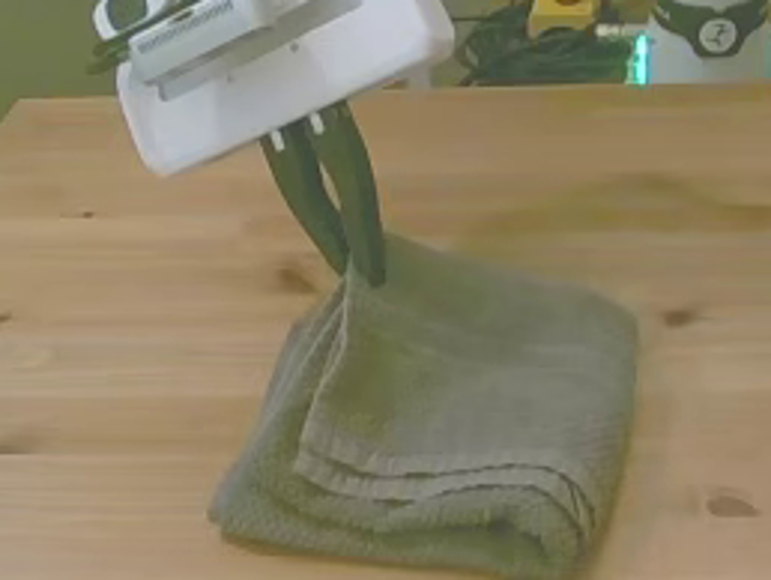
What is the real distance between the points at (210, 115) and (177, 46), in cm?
4.2
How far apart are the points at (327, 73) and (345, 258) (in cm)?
10.6
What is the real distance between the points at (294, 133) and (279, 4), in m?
0.072
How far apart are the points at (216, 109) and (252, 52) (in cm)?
4.1
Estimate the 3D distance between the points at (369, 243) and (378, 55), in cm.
11.0
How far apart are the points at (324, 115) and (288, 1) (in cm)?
6.4
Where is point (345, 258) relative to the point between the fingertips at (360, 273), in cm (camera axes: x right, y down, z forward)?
-0.8, -0.9, -0.5
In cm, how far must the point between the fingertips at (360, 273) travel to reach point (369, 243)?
1.9
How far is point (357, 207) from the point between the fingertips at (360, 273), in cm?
3.9
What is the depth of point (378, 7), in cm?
61.4
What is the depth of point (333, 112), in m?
0.642
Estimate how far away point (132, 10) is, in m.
0.648
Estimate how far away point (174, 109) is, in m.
0.667
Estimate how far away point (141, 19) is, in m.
0.647
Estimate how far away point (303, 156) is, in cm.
65.6
